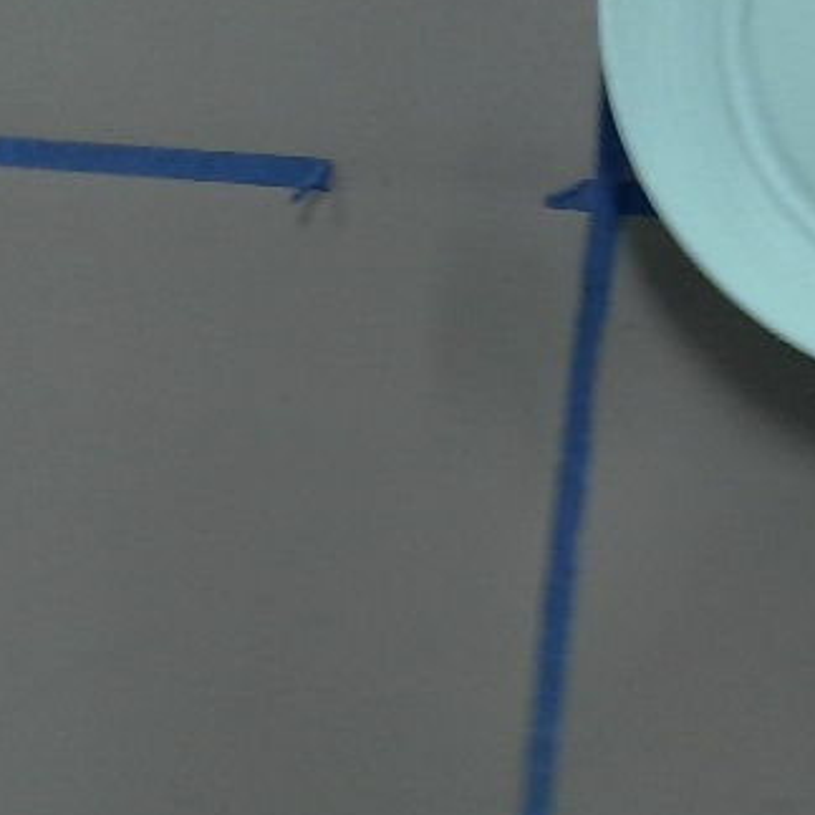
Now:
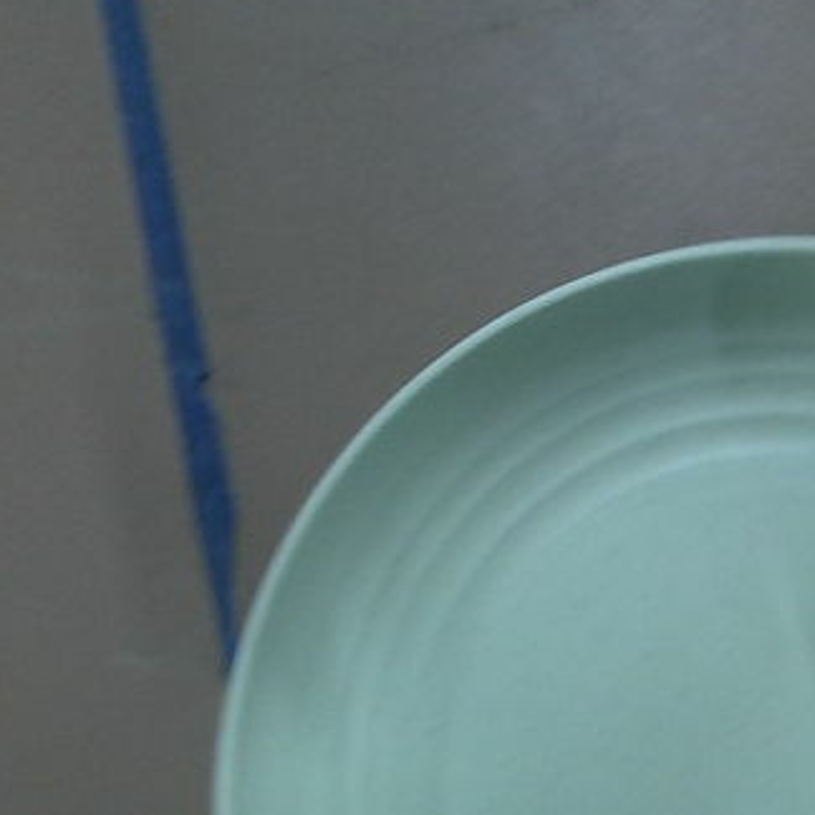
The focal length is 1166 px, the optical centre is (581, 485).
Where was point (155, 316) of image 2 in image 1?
out of view
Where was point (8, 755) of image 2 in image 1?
out of view
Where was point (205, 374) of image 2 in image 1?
out of view
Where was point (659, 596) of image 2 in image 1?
out of view
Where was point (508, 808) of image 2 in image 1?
out of view
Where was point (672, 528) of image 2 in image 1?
out of view
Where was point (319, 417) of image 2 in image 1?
out of view
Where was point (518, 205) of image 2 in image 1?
out of view
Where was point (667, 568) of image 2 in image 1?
out of view
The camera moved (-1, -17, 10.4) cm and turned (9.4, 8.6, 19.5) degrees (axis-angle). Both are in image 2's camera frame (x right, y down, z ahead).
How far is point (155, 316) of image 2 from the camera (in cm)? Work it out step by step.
Match in image 1: out of view, so can't triangulate
Depth by eye ~ 27.8 cm
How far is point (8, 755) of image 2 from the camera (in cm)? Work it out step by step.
Match in image 1: out of view, so can't triangulate
Depth by eye ~ 27.0 cm
